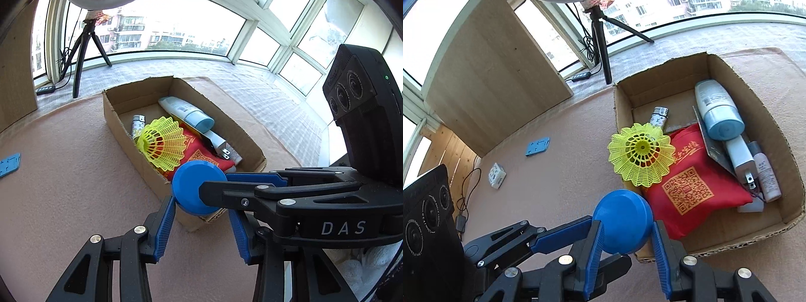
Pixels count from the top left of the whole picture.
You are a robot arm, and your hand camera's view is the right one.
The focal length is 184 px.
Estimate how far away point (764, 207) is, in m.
0.16
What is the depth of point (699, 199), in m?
0.15
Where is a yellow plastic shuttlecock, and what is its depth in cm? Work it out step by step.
Location: (641, 155)
Edges: (613, 169), (670, 140)
Apparent span = √((670 - 613)² + (169 - 140)²) = 64 px
True span ≈ 6.3 cm
Depth = focal length · true span / apparent span = 184 · 6.3 / 64 = 18.1 cm
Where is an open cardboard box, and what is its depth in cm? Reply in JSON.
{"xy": [757, 114], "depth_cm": 16.2}
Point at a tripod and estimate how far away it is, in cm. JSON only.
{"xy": [602, 52], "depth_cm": 34.0}
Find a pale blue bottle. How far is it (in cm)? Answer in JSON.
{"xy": [718, 111], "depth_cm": 17.0}
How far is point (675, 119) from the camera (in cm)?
26.0
